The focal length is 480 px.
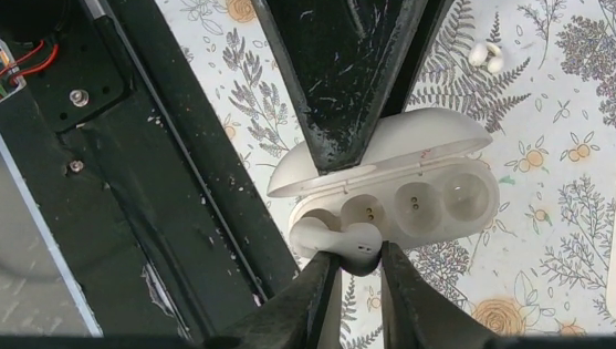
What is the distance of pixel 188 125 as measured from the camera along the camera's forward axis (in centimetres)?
40.0

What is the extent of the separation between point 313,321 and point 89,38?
15.11 inches

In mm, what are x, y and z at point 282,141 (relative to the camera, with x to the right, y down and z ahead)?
(-19, -26, 380)

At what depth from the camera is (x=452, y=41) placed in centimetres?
36.4

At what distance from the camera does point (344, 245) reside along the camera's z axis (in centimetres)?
13.3

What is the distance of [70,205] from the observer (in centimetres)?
40.0

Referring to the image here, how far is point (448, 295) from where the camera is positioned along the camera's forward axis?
34.5cm

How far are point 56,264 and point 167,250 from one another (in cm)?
9.1

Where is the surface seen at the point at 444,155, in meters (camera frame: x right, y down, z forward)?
(0.038, -0.005, 0.129)

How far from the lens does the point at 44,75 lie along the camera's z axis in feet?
1.345

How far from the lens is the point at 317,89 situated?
0.415ft

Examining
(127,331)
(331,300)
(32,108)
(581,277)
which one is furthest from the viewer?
(32,108)

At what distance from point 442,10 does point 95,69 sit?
326 millimetres

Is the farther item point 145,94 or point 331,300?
point 145,94

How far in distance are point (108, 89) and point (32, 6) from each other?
0.074 meters

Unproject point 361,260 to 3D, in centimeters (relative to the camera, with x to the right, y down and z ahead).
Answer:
(1.5, 2.5, 13.6)

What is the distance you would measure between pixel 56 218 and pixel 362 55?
35.5cm

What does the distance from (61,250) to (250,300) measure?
0.514ft

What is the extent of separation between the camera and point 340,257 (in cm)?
13.4

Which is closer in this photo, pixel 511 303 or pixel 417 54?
pixel 417 54

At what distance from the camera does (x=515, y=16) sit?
1.174 ft

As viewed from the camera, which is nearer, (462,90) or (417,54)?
(417,54)

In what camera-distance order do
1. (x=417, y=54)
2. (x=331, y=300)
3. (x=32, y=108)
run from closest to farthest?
(x=331, y=300) < (x=417, y=54) < (x=32, y=108)
